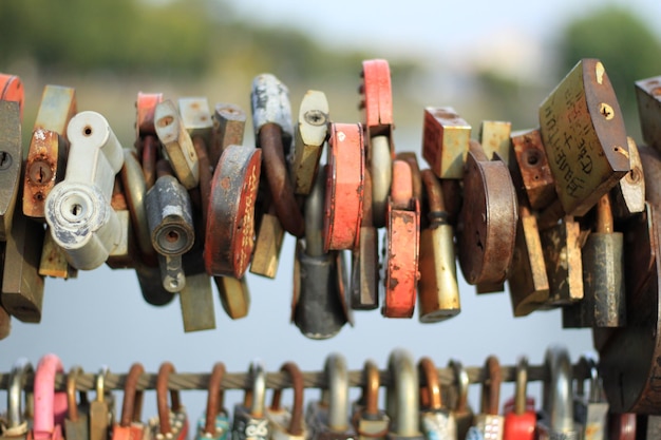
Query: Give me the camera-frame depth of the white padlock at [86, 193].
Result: 67.0 centimetres
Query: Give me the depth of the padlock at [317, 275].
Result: 74.9 centimetres
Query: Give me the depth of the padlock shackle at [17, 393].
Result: 77.1 centimetres
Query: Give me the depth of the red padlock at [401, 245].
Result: 70.3 centimetres
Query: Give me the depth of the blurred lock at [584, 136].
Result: 70.3 centimetres
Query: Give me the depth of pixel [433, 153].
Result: 75.8 centimetres
